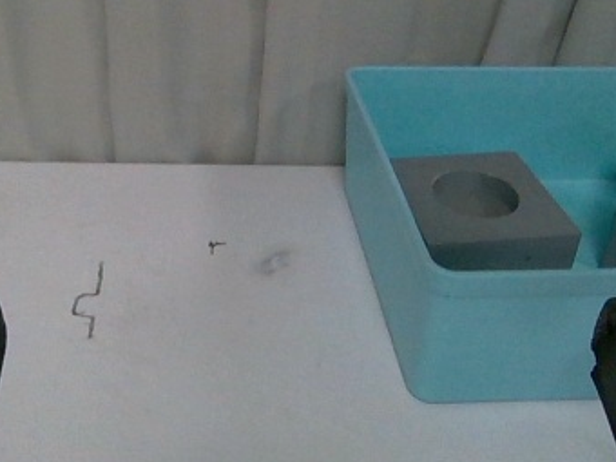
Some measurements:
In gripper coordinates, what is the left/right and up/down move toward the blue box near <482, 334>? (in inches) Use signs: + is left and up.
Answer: (-5, -8)
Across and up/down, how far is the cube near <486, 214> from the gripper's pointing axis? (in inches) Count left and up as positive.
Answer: (-6, -7)
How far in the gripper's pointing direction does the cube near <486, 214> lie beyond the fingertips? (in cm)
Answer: 28
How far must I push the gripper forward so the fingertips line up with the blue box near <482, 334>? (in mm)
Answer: 192
